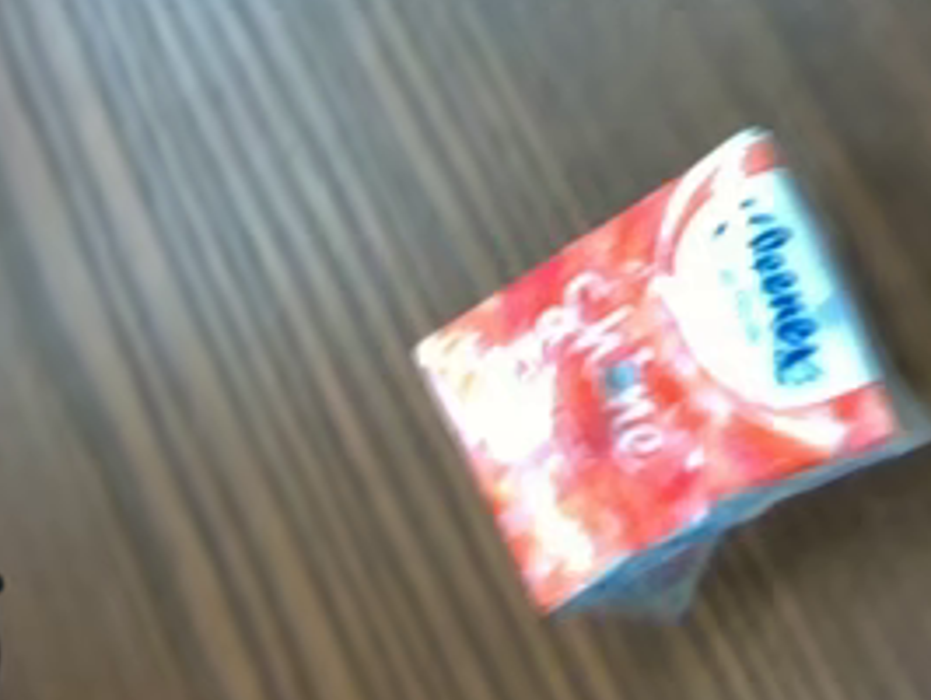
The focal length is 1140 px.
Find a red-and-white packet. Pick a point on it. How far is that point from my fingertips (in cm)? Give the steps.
Where the fingertips would meet: pixel (536, 605), depth ≈ 9.5 cm
Red-and-white packet: pixel (663, 386), depth ≈ 18.1 cm
Forward = object depth − fingertip depth = 18.1 − 9.5 = 8.6 cm
Right of the fingertips ≈ 2.0 cm
Down from the fingertips ≈ -0.3 cm
Distance = √(forward² + right² + down²) = √(8.6² + 2.0² + (-0.3)²) = 8.8 cm
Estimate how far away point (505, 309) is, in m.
0.20
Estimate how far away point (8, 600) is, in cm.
27.5
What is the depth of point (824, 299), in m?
0.17
